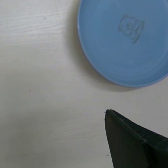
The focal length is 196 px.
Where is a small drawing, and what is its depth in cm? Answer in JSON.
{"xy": [130, 26], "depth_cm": 32.7}
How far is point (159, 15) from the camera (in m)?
0.331
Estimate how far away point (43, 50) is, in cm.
33.2
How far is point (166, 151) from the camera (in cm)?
6.9
